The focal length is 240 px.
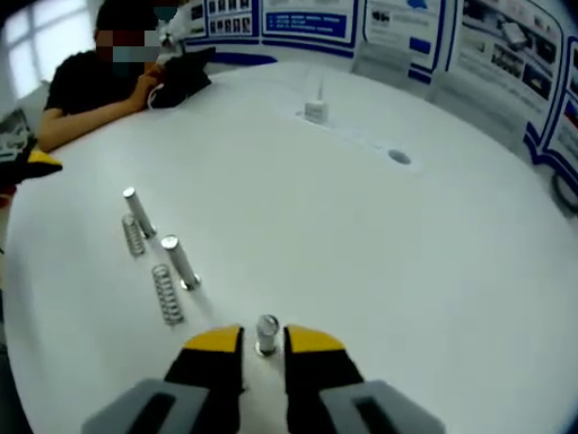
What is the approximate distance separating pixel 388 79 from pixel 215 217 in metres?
1.764

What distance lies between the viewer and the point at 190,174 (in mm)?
284

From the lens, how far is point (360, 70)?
152.9cm

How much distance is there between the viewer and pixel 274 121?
408 mm

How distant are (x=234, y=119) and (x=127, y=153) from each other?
20.6cm

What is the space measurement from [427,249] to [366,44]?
73.16 inches

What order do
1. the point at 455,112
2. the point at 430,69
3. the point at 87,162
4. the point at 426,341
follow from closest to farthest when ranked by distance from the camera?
the point at 426,341 → the point at 87,162 → the point at 455,112 → the point at 430,69

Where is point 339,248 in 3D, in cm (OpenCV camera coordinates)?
(4.7, 2.9, 21.9)

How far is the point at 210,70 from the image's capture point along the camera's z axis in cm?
314.6

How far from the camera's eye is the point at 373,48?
138.9cm

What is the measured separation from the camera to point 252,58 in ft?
8.134

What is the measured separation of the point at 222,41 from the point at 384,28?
2278mm

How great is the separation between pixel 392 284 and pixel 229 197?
19.0cm

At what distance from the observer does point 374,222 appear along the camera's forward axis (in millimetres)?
247

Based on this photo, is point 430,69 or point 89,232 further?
point 430,69

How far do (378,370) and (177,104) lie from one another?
0.609 metres

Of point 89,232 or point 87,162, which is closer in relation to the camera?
point 89,232

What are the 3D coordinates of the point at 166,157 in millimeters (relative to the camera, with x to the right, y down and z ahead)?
(-180, -89, 312)

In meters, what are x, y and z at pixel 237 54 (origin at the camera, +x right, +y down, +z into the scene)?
(-0.632, -2.173, 2.594)

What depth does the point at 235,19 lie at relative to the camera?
2195 mm

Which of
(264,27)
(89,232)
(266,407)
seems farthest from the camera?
(264,27)

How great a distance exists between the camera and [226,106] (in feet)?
1.511

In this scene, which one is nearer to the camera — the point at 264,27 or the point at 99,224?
the point at 99,224
